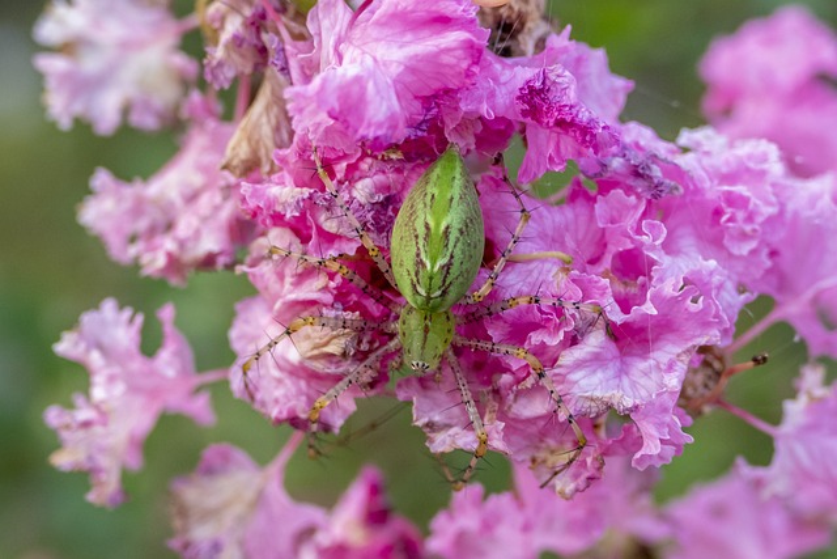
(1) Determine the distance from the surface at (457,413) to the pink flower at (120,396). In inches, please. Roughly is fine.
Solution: Around 2 inches.
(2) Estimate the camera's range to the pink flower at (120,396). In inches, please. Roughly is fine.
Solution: I'd estimate 7 inches.
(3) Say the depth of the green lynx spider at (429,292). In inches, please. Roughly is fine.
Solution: Estimated at 6 inches.
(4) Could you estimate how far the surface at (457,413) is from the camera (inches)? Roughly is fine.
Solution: Around 6 inches.
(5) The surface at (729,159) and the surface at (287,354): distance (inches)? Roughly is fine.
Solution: Best guess: 2 inches.
